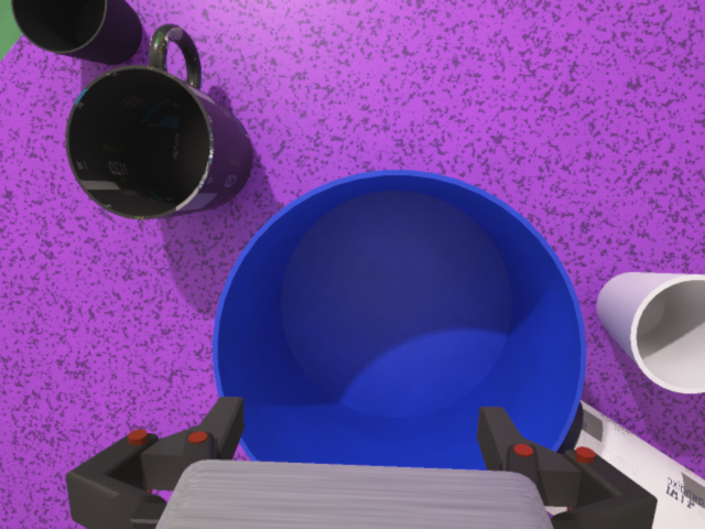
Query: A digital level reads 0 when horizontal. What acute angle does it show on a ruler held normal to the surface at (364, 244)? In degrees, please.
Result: 90
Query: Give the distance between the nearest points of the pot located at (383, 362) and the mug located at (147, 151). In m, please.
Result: 0.045
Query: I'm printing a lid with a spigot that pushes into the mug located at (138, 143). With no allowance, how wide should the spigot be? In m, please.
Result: 0.080
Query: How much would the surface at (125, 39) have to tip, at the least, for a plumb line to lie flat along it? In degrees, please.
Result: 7
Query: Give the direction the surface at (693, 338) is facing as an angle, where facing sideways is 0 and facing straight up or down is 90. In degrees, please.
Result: 7
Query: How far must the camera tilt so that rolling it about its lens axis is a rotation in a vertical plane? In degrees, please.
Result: 82
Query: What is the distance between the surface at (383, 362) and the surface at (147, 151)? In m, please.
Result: 0.228
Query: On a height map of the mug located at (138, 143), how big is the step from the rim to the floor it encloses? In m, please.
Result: 0.099
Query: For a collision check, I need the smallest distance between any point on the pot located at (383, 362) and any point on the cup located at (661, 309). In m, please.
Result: 0.043
